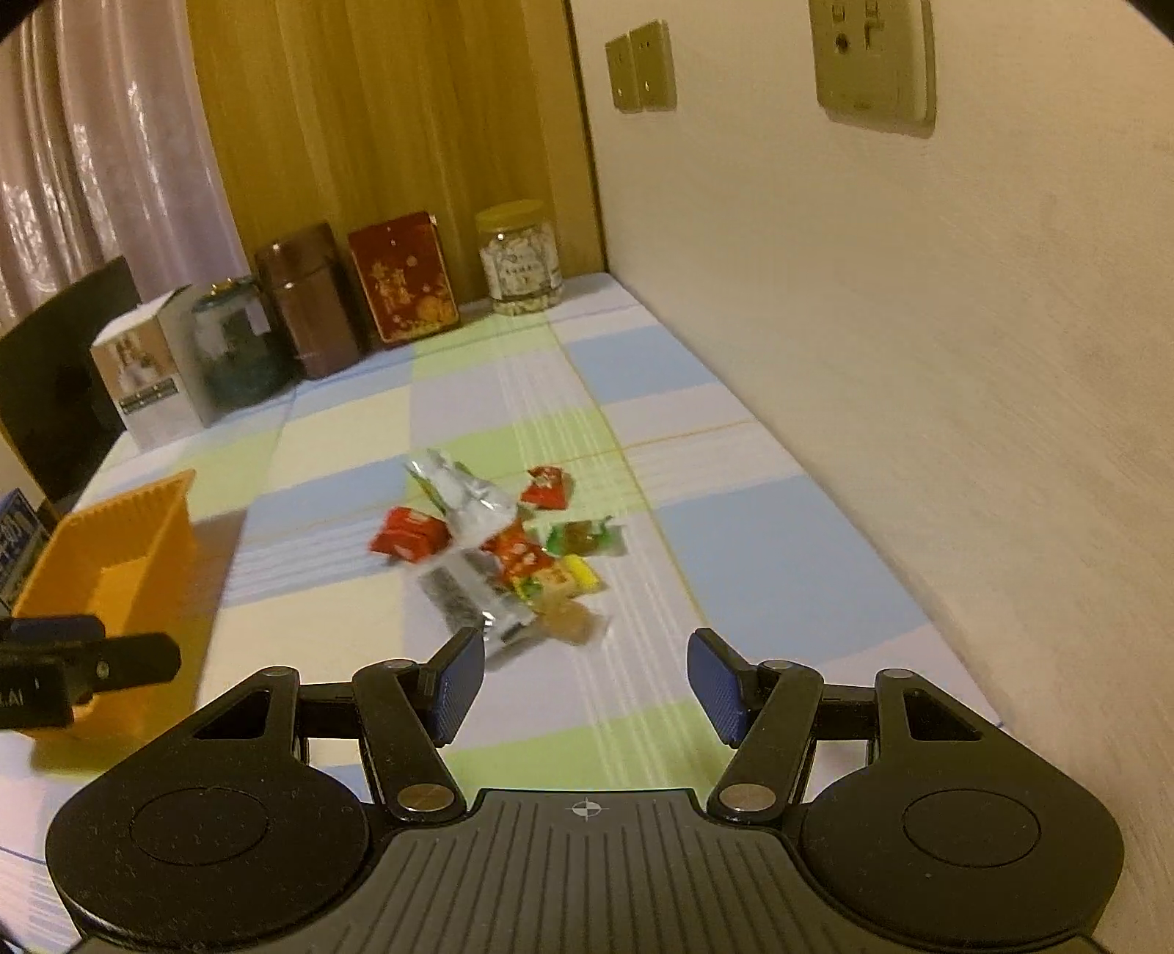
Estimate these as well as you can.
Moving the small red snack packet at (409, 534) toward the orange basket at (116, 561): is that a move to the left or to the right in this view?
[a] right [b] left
[b]

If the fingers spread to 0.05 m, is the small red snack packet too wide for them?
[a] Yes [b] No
[b]

